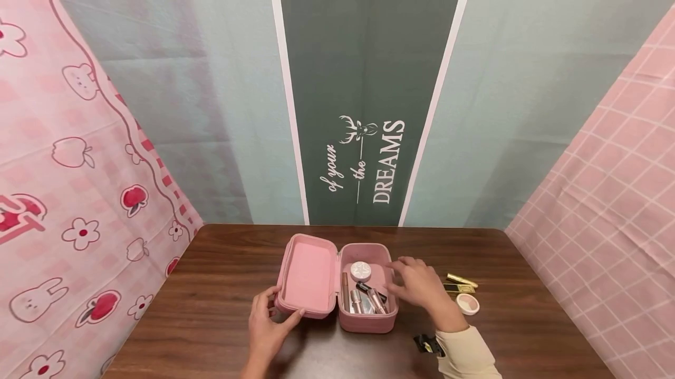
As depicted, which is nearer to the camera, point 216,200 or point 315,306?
point 315,306

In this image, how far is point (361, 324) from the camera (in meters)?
0.524

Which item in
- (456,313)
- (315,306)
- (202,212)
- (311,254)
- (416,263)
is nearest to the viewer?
(456,313)

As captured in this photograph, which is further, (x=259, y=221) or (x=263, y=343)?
(x=259, y=221)

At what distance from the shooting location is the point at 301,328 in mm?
549

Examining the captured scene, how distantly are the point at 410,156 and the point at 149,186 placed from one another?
0.641m

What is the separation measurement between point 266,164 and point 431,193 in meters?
0.478

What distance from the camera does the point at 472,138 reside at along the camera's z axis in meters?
0.585

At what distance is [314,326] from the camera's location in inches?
21.69

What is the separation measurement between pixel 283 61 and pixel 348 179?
0.350 meters

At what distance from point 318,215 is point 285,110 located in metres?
0.386

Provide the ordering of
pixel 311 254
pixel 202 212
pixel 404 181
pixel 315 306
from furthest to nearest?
pixel 202 212 → pixel 404 181 → pixel 311 254 → pixel 315 306

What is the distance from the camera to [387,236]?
0.766m

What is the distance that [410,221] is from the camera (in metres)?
0.791

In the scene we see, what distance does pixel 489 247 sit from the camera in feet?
2.433

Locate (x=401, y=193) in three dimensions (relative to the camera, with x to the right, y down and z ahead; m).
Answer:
(0.204, 0.013, 0.713)

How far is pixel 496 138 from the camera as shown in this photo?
585 millimetres

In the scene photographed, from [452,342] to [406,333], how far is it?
18.5cm

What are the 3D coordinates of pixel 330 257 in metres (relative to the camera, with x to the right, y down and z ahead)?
(-0.003, 0.187, 0.606)

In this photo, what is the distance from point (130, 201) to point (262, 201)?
0.312 meters

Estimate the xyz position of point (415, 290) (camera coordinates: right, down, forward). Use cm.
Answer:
(14.5, 19.5, 42.3)

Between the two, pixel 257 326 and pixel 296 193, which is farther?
pixel 296 193

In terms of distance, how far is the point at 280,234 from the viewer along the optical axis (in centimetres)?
79.0
